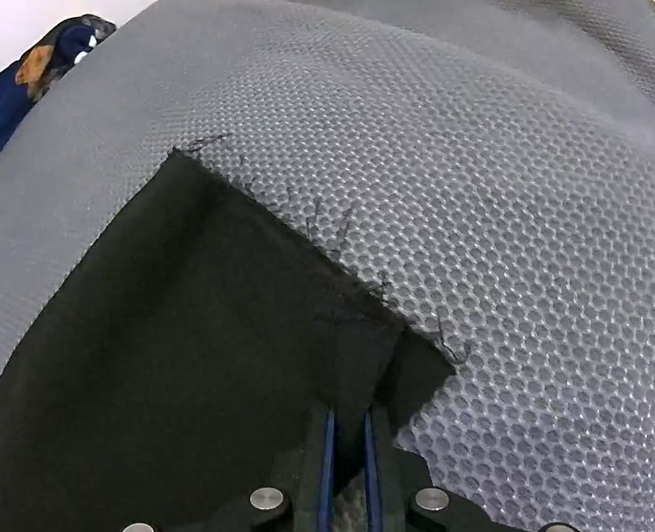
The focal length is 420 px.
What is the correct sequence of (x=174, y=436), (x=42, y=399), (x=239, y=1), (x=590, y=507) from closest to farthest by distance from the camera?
(x=590, y=507) < (x=174, y=436) < (x=42, y=399) < (x=239, y=1)

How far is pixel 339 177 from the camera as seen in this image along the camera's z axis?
17.1 centimetres

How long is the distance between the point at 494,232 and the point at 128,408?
15.6 cm

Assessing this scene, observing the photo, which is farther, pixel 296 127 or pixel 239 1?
pixel 239 1

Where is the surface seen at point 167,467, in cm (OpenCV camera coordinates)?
(-6.1, 7.3, 13.6)

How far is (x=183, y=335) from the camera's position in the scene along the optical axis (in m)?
0.161

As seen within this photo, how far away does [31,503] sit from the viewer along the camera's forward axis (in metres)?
0.140

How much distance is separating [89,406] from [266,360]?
0.089 metres

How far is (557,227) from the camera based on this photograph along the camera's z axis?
0.430ft

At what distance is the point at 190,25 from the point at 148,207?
0.261 metres

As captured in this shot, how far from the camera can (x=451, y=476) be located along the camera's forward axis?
10.5cm

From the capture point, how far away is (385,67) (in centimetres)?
20.3

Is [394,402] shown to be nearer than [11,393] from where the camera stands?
Yes

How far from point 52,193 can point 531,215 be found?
32.1 cm

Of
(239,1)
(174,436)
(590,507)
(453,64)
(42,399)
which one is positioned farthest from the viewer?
(239,1)

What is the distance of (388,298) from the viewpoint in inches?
5.38

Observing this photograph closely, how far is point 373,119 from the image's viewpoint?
0.600 feet

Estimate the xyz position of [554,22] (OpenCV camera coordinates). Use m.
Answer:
(0.194, -0.223, 0.288)

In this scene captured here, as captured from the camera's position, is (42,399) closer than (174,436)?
No

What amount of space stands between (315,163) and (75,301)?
13.1 cm

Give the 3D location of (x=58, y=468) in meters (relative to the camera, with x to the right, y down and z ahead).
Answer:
(-0.125, 0.087, 0.146)

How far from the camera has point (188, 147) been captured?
0.222 m

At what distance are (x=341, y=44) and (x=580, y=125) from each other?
0.148 meters
